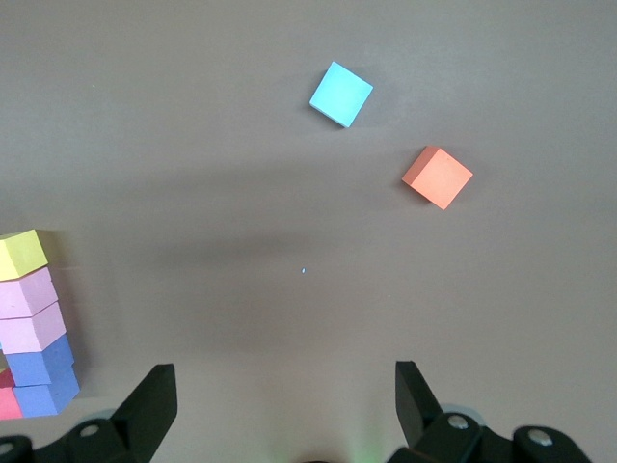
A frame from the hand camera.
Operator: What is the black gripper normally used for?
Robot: Grasping and holding objects
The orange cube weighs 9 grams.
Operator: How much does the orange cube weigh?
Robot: The orange cube weighs 9 grams.
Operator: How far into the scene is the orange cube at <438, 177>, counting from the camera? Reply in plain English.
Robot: 50cm, roughly.
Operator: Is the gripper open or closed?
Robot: Open
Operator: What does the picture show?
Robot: A plain grey surface with two separate cubes, one light blue and one orange, a group of colourful blocks at the left edge, and black gripper fingers at the bottom.
